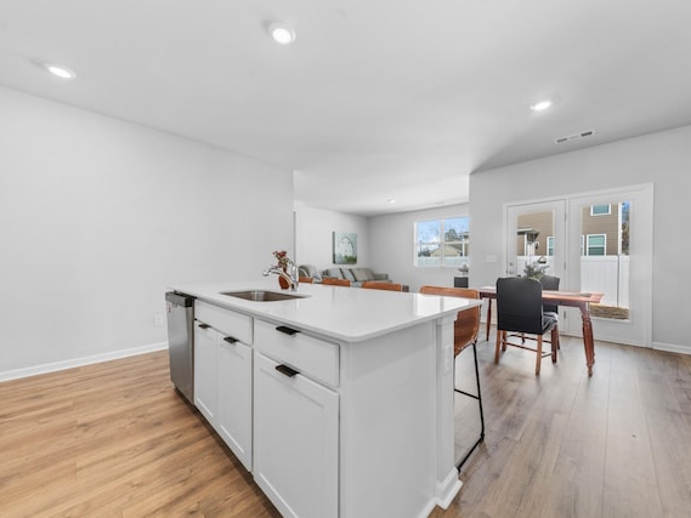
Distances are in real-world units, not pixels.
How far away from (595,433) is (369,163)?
3.89 metres

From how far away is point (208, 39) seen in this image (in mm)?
1982

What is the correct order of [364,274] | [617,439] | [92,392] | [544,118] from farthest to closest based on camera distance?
[364,274], [544,118], [92,392], [617,439]

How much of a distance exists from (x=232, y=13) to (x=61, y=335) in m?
3.22

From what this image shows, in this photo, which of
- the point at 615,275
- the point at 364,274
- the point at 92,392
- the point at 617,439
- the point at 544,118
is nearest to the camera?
the point at 617,439

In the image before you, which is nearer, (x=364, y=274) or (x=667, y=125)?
(x=667, y=125)

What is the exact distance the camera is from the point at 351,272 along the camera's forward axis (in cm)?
847

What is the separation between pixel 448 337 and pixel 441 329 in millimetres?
105

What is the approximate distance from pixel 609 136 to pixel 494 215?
163 cm

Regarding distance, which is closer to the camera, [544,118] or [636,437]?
[636,437]

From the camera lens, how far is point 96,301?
117 inches

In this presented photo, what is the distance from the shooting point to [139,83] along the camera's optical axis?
2.48 metres

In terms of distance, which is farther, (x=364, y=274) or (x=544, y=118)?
(x=364, y=274)

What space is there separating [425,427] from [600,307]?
4.07 meters

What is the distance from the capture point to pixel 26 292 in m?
2.64

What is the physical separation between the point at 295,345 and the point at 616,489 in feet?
5.45

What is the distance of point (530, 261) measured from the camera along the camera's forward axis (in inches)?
170

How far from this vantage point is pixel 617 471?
1.45 m

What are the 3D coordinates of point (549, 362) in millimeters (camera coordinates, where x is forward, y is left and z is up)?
(3005, -2148, -1087)

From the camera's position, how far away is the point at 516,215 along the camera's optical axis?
14.8 feet

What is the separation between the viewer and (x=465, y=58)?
6.97 ft

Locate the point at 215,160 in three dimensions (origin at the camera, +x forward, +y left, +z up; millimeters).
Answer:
(3823, 1724, 1305)

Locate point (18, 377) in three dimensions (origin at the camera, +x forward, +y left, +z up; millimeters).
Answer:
(2584, 2919, -1065)
